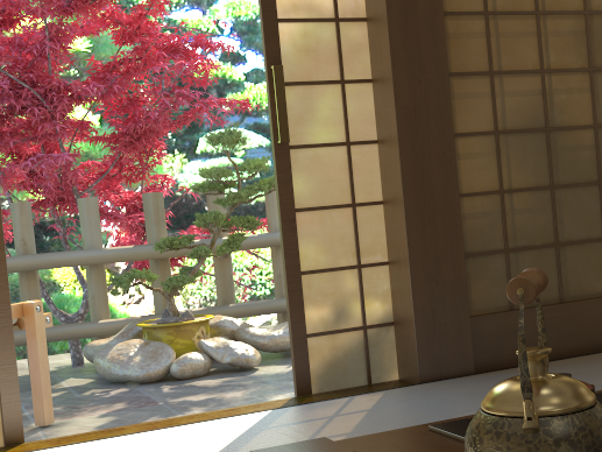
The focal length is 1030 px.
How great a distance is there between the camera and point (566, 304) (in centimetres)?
435

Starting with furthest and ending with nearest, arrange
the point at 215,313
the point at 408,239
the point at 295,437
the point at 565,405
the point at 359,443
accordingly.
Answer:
the point at 215,313, the point at 408,239, the point at 295,437, the point at 359,443, the point at 565,405

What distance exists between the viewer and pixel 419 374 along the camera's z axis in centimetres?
405

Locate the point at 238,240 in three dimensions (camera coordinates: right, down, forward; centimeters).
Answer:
(-36, 8, 603)

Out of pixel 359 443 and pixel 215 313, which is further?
pixel 215 313

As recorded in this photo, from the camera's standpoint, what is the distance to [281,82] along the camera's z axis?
158 inches

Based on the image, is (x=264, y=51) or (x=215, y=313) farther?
(x=215, y=313)

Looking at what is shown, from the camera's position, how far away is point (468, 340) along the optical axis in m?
4.13

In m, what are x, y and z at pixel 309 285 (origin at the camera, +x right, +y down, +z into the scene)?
(0.03, 0.24, 4.11)

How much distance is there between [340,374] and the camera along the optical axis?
4.15 metres

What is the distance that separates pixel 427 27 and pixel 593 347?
155 cm

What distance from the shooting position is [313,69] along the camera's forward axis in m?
4.13

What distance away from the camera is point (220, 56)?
10373mm

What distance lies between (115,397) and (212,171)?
1.37 m

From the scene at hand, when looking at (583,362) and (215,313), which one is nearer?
(583,362)

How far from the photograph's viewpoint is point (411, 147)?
405 cm

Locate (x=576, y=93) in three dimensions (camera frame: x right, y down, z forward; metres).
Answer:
(1.21, -0.58, 4.45)

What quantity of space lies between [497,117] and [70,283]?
6.45 meters

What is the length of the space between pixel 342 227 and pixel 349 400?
2.37ft

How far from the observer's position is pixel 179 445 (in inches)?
132

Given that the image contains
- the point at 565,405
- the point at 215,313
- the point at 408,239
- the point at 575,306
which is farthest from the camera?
the point at 215,313

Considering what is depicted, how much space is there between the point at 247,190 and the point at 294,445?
426 centimetres

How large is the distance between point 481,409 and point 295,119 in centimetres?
305
